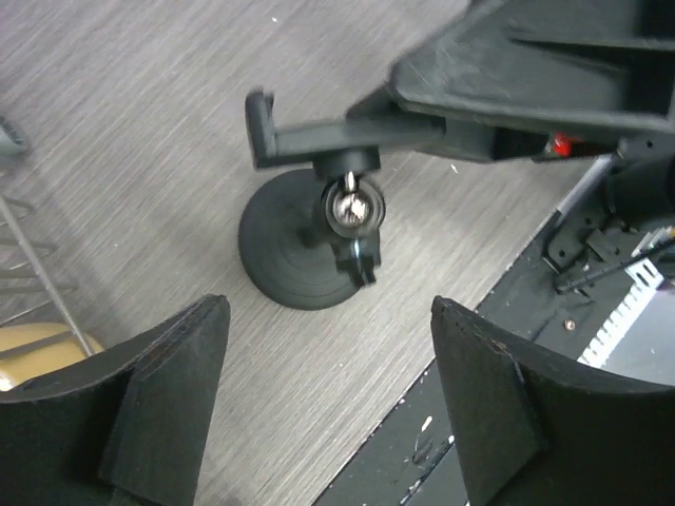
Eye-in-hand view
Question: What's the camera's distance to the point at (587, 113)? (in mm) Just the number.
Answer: 124

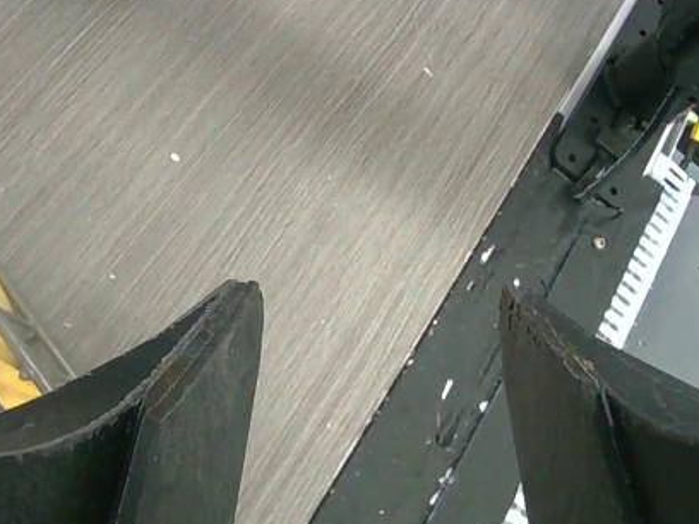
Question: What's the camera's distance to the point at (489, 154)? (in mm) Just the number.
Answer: 472

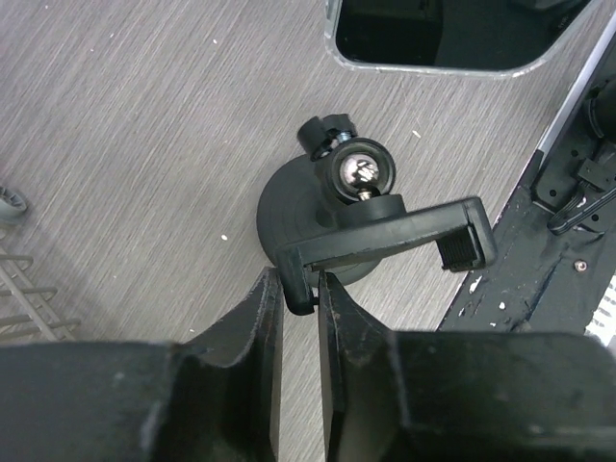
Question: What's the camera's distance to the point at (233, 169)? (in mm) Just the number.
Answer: 320

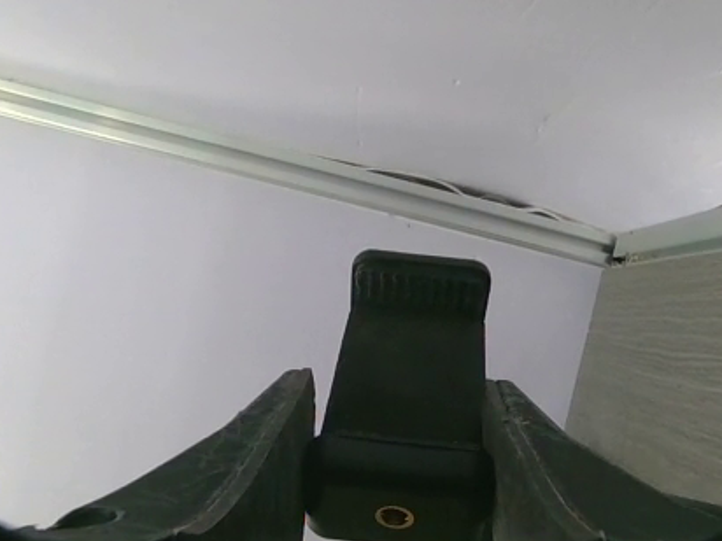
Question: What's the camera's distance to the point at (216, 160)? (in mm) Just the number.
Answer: 656

